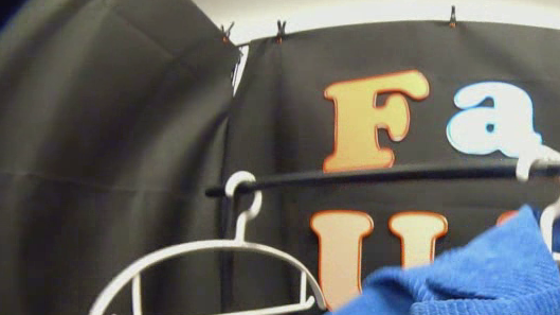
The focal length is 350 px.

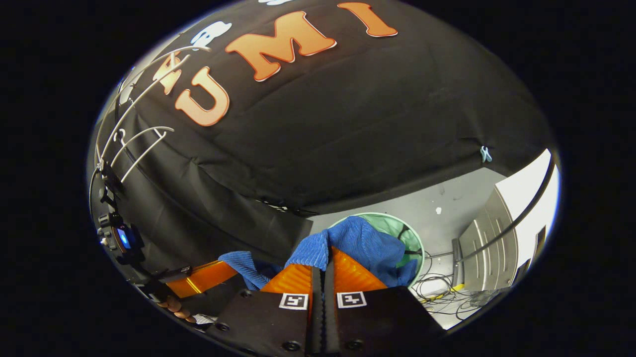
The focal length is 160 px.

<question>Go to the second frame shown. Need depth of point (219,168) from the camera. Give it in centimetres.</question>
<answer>80.7</answer>
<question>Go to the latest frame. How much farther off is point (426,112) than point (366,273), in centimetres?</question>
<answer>46.3</answer>
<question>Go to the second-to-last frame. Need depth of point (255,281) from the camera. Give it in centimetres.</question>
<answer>81.2</answer>
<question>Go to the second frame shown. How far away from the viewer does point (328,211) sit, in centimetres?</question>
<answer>121.4</answer>
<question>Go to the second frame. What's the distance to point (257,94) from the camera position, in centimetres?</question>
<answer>54.1</answer>
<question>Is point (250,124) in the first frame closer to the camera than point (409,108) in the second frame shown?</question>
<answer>Nope</answer>
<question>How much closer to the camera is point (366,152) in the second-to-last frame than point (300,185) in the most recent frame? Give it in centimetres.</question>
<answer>21.6</answer>
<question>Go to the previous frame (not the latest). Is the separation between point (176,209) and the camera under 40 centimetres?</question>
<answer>Nope</answer>
